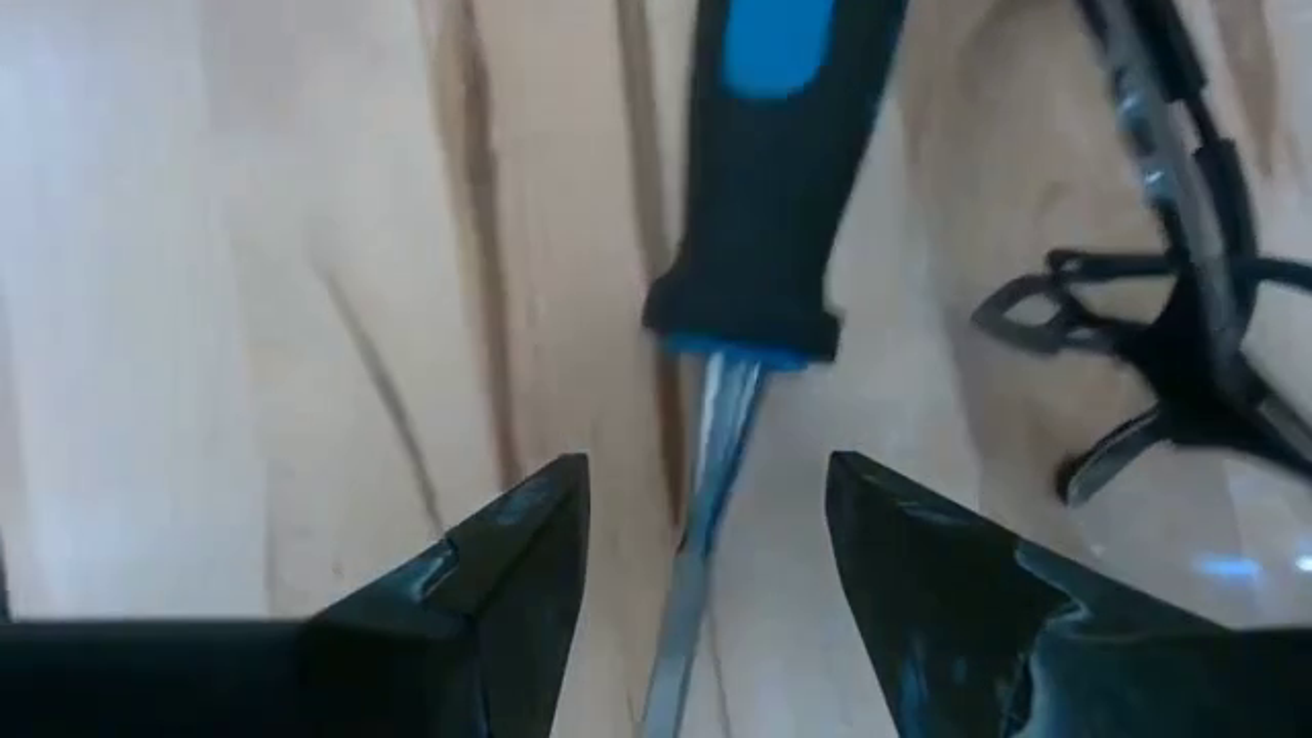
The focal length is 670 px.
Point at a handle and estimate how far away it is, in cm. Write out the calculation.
Position in the image: (794, 54)
Opposite edges: (689, 155), (852, 185)
Size in the image = √((852 − 689)² + (185 − 155)²) = 166 px
Actual size ≈ 2.5 cm
Distance = focal length × actual size ÷ size in the image = 670 × 2.5 ÷ 166 = 10.1 cm
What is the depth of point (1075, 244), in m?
0.123
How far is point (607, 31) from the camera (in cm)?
12.7
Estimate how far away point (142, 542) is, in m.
0.127
